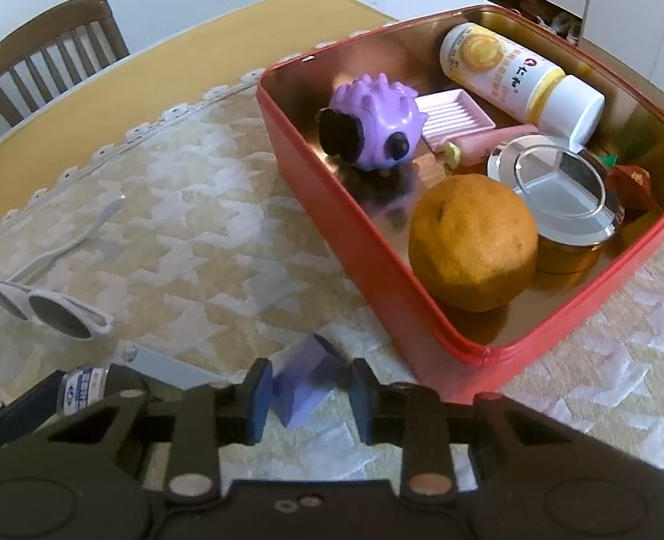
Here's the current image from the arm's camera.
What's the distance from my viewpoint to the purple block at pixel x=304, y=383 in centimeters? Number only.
13.7
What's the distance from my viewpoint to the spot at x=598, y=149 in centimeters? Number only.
20.5
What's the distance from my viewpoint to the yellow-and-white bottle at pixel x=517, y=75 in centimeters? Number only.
19.5
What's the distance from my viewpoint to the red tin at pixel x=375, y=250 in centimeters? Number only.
13.6
